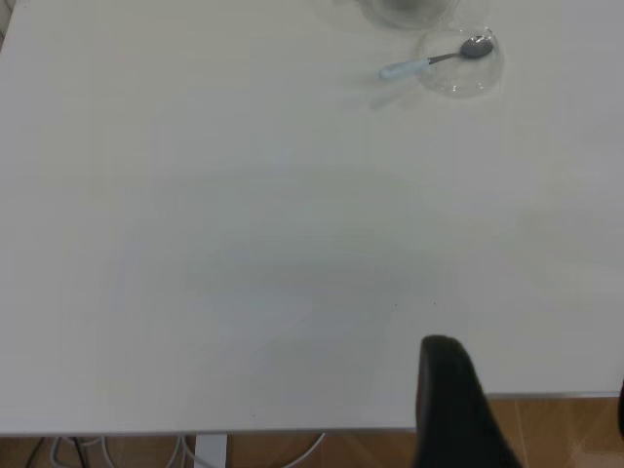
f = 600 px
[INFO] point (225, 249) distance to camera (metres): 0.51
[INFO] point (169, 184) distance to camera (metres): 0.54
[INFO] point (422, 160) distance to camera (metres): 0.55
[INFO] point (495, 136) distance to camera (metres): 0.56
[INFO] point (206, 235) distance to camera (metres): 0.52
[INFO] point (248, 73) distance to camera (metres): 0.60
